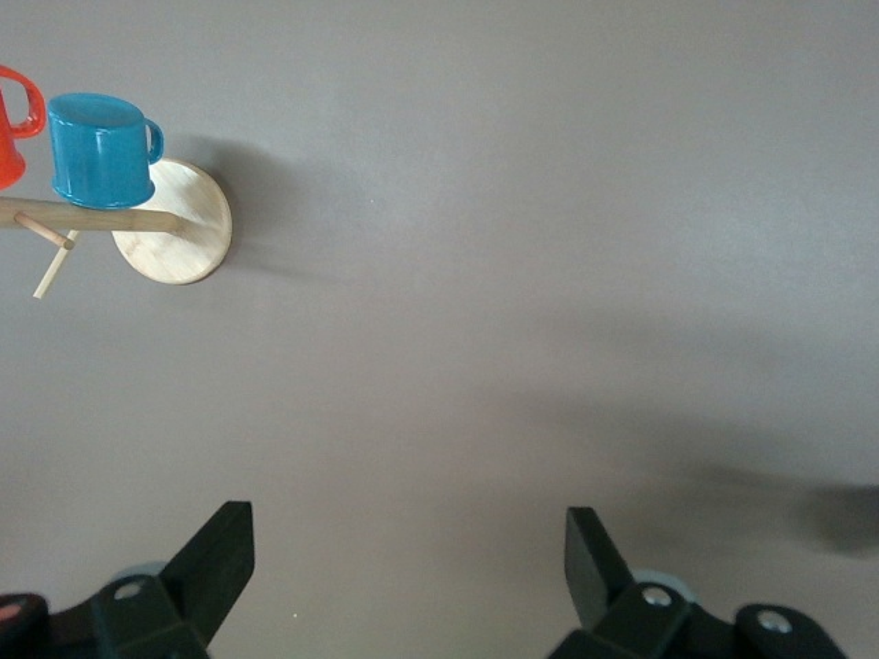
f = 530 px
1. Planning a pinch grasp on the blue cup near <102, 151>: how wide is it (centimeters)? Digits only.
8.6
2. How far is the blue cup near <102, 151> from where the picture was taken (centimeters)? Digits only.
41.3
